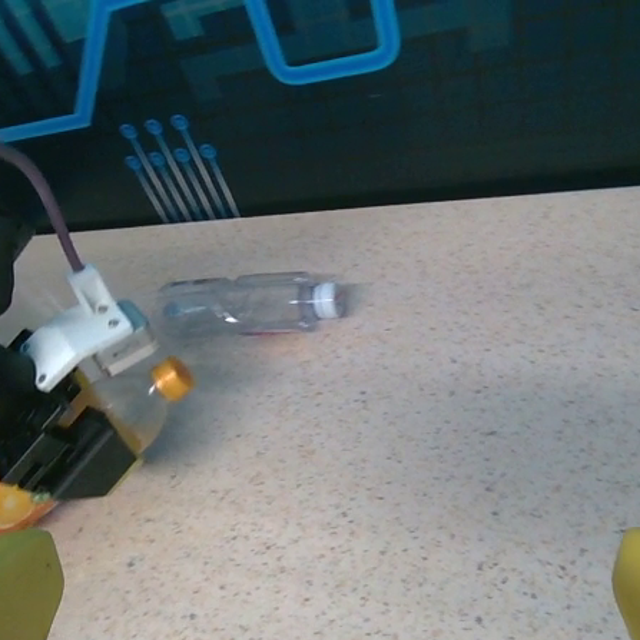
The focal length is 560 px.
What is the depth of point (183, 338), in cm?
57.2
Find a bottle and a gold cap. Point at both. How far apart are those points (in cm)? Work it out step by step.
Bottle: pixel (254, 304), depth ≈ 51.0 cm
Gold cap: pixel (173, 380), depth ≈ 40.1 cm
Gap across the image ≈ 7.6 cm
Depth gap = 51.0 - 40.1 = 10.9 cm
Distance = sqrt(gap across the image^2 + depth gap^2) = sqrt(7.6^2 + 10.9^2) = 13.3 cm
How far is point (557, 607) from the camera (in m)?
0.318
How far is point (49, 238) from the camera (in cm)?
81.2
